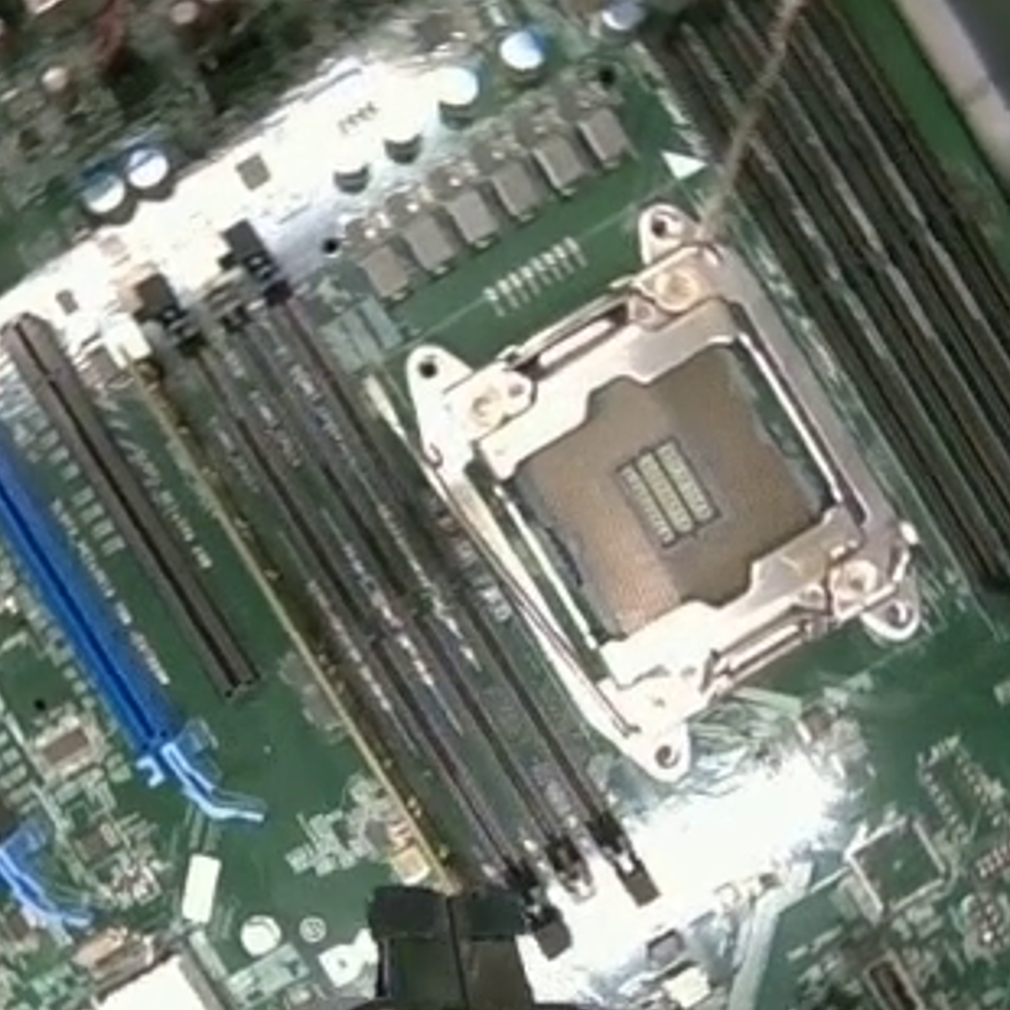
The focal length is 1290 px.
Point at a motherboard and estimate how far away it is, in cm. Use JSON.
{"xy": [451, 395], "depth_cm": 26.3}
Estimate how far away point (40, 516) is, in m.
0.269
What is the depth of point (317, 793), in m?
0.270
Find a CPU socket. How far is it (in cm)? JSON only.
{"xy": [663, 480], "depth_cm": 26.4}
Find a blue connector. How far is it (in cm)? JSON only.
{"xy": [141, 708], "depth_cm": 26.4}
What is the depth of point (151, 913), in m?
0.272
